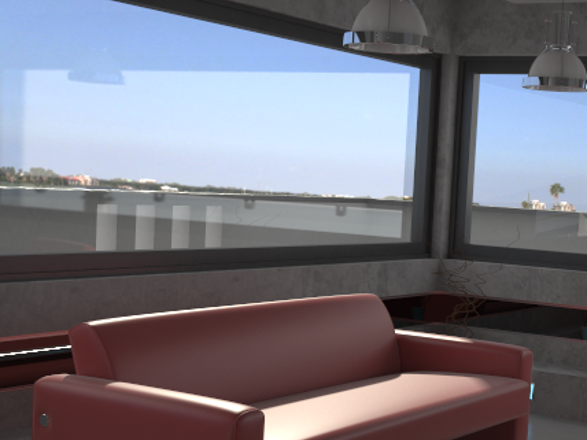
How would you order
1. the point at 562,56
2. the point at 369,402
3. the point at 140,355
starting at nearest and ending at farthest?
the point at 140,355, the point at 369,402, the point at 562,56

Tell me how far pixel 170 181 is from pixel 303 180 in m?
1.24

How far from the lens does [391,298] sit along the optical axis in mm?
8377

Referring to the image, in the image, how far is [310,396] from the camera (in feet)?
18.6

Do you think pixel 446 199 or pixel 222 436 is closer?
pixel 222 436

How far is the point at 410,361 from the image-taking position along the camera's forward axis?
673cm

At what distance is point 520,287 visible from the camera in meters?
8.53

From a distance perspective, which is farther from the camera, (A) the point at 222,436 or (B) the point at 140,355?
(B) the point at 140,355

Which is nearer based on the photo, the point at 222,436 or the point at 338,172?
the point at 222,436

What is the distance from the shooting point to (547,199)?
8.61 metres

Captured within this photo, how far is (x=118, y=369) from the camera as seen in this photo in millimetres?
5009

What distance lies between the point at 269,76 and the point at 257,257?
1079 mm

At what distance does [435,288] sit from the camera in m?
8.89

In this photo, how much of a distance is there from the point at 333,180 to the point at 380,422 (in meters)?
3.11

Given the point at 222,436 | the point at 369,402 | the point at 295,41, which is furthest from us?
the point at 295,41

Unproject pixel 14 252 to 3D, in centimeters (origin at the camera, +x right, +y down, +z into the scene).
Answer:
(-129, 16, 585)

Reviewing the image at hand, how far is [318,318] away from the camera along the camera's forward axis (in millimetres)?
6228

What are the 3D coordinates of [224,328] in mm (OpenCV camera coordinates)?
(-313, 497, 5617)

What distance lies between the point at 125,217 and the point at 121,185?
17 cm

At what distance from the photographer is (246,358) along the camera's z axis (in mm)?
5651

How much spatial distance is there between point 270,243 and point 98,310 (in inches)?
63.8

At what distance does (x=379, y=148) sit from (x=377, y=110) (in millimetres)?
263

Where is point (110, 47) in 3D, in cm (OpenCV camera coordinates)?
(-90, -86, 628)
